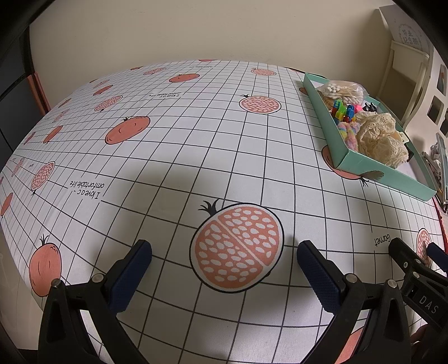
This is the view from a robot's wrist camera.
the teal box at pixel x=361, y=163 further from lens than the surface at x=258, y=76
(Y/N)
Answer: N.
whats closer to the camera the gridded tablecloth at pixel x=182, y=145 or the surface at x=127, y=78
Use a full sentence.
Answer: Of the two, the gridded tablecloth at pixel x=182, y=145 and the surface at x=127, y=78, the one nearest the camera is the gridded tablecloth at pixel x=182, y=145.
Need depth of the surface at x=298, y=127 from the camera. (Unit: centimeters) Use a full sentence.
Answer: From where the picture was taken, the surface at x=298, y=127 is about 20.0cm away.
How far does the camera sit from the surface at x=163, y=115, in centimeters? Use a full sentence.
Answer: Looking through the camera, the surface at x=163, y=115 is about 21.8cm away.
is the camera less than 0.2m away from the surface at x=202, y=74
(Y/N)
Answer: N.
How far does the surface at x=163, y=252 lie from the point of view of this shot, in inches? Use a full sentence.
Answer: The surface at x=163, y=252 appears at a camera distance of 4.4in.
